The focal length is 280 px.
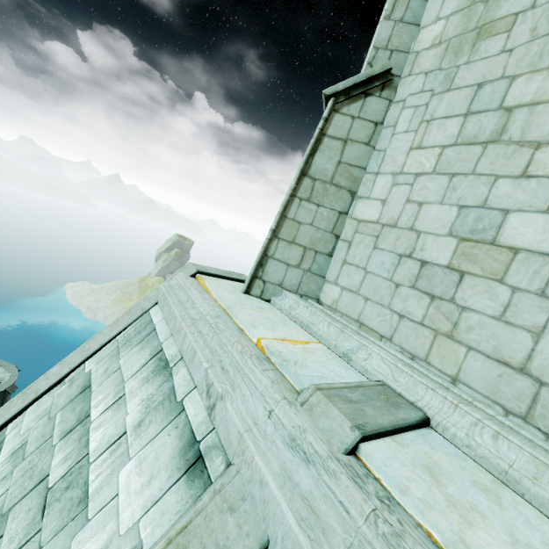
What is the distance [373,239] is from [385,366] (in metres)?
1.79

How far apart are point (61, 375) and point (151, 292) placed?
6.10 feet

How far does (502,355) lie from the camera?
8.52ft

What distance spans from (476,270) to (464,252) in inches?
9.4

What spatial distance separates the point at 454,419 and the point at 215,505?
2.06m

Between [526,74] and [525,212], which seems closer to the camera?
[525,212]

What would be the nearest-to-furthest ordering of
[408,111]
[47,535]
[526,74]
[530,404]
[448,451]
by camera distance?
[448,451], [530,404], [47,535], [526,74], [408,111]

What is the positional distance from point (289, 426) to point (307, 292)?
2.74 meters

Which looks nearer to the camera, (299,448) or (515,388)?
(299,448)

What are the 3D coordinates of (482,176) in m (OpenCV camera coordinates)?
(2.25, -1.06, 3.02)

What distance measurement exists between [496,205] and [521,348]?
142 cm

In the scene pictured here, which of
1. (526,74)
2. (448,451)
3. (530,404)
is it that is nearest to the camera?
(448,451)

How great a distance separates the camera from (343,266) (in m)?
4.36

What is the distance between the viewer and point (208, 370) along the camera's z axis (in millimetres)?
2888

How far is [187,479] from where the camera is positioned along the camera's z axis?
2311mm

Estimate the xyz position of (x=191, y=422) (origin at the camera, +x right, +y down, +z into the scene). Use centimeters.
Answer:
(-80, 142, 270)

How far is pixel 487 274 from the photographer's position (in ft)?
9.20

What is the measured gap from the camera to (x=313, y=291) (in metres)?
4.66

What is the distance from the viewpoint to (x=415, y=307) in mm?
3338

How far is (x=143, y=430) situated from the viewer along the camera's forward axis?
292 centimetres

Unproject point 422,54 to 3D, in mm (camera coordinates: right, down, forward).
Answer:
(2087, -3082, 3926)

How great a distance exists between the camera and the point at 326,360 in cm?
319

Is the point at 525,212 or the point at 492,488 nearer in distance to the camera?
the point at 492,488
